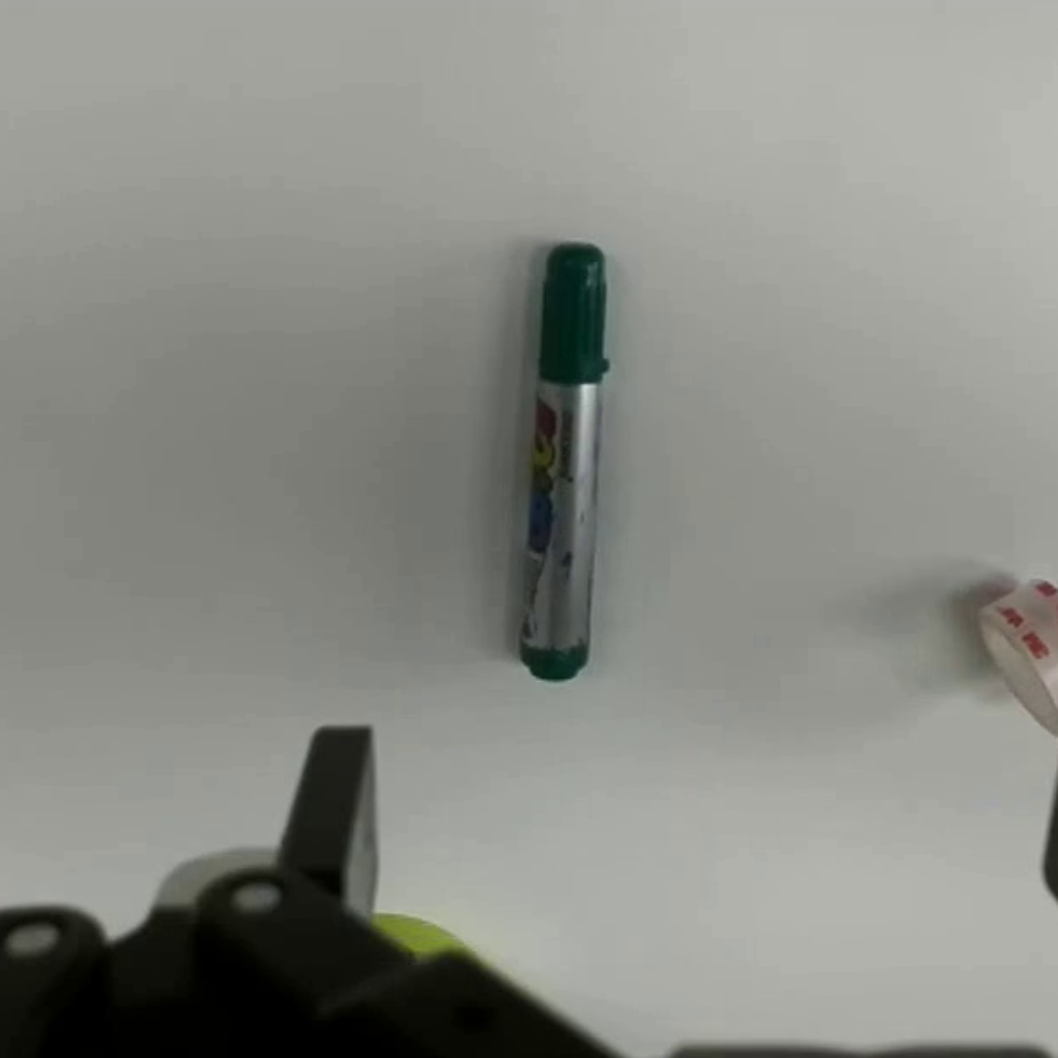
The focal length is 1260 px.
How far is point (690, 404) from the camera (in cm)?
34.7
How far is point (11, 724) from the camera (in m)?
0.363
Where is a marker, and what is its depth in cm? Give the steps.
Location: (572, 307)
Opposite edges: (551, 680), (579, 243)
Apparent span = sqrt((579 - 551)^2 + (680 - 243)^2) = 438 px
Actual span: about 11.8 cm
Distance from the camera = focal length * actual span / apparent span = 1260 * 11.8 / 438 = 33.9 cm
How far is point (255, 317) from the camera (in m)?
0.324
